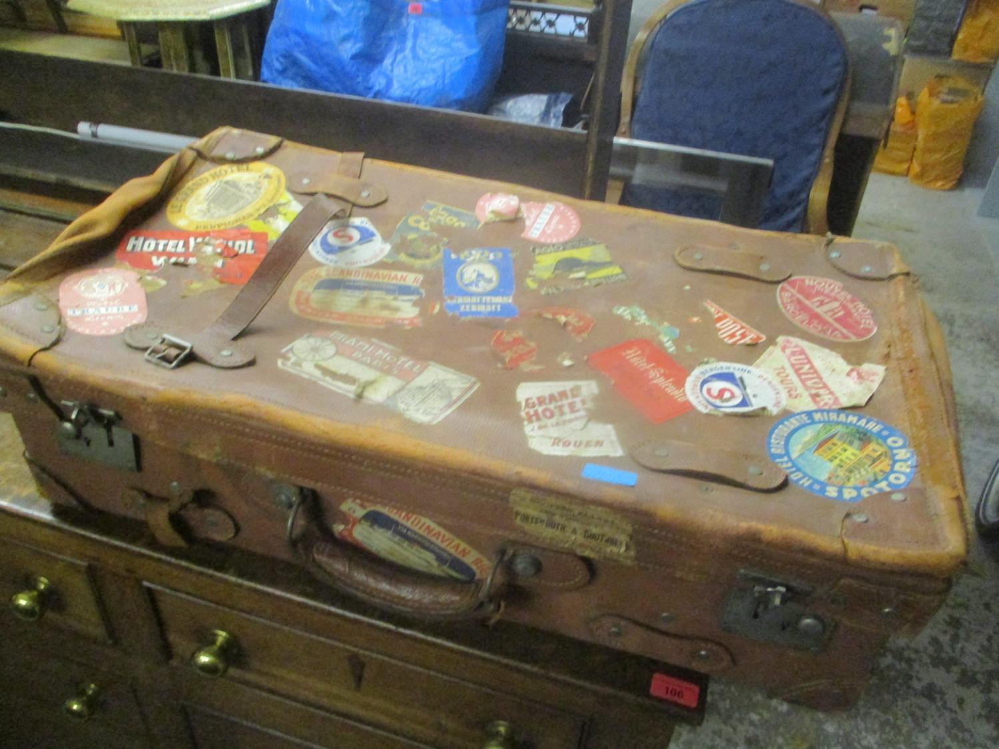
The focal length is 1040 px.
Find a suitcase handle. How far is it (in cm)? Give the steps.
Position in the image: (395, 578)
Endpoints: (292, 542), (499, 610)
Size in pixels = sqrt((499 - 292)**2 + (610 - 542)**2) = 218 px
True size ~ 16.4 cm
Depth = focal length * true size / size in pixels = 1040 * 16.4 / 218 = 78.2 cm
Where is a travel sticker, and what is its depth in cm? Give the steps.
Position in the image: (377, 375)
Endpoints: (284, 349), (467, 397)
Size in pixels = sqrt((467 - 284)**2 + (397 - 349)**2) = 189 px
True size ~ 14.2 cm
Depth = focal length * true size / size in pixels = 1040 * 14.2 / 189 = 78.1 cm
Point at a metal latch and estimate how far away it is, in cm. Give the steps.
Position in the image: (774, 613)
Endpoints: (729, 595), (828, 635)
Size in pixels = sqrt((828 - 729)**2 + (635 - 595)**2) = 107 px
True size ~ 7.4 cm
Depth = focal length * true size / size in pixels = 1040 * 7.4 / 107 = 71.9 cm
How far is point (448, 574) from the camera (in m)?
0.805
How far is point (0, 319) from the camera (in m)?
0.786
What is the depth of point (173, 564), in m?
0.867
